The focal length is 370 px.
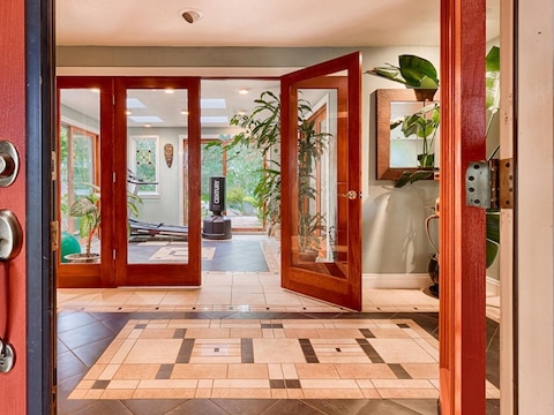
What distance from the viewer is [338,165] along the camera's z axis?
11.1 ft

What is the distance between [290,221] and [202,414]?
2.16 m

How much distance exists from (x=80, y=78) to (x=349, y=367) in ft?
11.8

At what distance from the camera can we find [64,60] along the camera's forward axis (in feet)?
11.0

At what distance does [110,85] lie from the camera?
3584 mm

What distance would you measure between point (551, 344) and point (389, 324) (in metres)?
2.45

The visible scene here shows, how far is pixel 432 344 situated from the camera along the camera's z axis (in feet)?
8.57

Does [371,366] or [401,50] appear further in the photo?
[401,50]

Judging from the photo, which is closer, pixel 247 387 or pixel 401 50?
pixel 247 387

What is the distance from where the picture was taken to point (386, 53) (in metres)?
3.74

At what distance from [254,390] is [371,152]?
8.66 ft

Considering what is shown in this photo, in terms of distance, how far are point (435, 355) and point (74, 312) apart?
2.76 m

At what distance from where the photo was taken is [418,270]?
392cm

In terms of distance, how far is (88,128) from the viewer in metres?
3.57

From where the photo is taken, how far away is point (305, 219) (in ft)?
12.0

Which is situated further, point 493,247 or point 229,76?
point 229,76

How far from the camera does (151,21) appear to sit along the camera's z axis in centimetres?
298

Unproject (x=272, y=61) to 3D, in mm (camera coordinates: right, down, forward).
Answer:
(-49, -1459, 3606)

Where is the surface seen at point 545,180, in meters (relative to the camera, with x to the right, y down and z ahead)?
(0.43, -0.05, 0.64)

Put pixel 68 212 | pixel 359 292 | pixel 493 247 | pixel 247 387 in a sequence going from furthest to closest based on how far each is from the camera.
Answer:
pixel 68 212
pixel 359 292
pixel 493 247
pixel 247 387

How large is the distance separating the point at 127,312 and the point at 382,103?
3102 millimetres

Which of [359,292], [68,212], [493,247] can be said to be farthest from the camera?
[68,212]

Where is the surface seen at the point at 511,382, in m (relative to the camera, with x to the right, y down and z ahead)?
(0.43, 0.32, 0.74)
